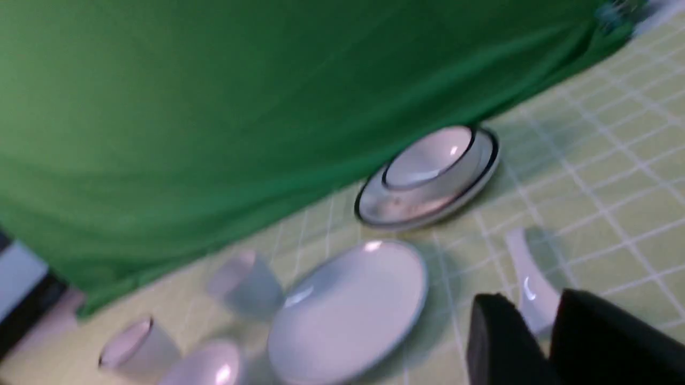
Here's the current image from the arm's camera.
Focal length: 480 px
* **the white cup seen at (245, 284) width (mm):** 82
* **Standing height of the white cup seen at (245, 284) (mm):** 75
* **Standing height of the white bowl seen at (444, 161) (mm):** 65
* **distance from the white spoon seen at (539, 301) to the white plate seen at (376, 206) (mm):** 282
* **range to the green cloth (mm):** 732
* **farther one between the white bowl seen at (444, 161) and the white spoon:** white bowl
